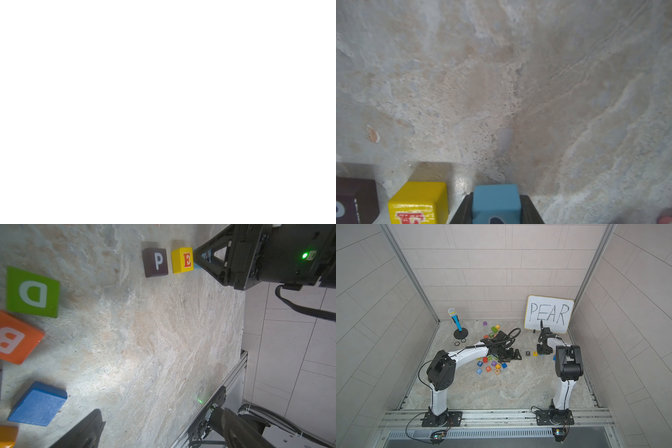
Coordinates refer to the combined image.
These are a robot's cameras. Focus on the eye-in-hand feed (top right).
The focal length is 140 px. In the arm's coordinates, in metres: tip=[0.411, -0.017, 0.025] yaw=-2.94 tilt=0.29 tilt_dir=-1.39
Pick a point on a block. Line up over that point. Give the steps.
Block: at (495, 208)
Where the gripper would land: (497, 201)
Error right in the picture ≈ -0.001 m
Error up in the picture ≈ 0.005 m, after correcting for the viewing angle (in raw pixels, the point is below the landing spot)
Picture right, in the arm's axes = (cos(yaw), sin(yaw)) = (cos(-2.94), sin(-2.94)) = (-0.980, -0.200)
Picture up, in the arm's axes = (-sin(yaw), cos(yaw)) = (0.200, -0.980)
Move = error right · picture right + error up · picture up = -0.001 · (-0.980, -0.200) + 0.005 · (0.200, -0.980) = (0.002, -0.005) m
New position = tip + move = (0.411, -0.017) + (0.002, -0.005) = (0.413, -0.022) m
Length of the move = √(0.002² + (-0.005)²) = 0.005 m
Lined up to begin with (within 0.02 m)? 0.005 < 0.02, so yes
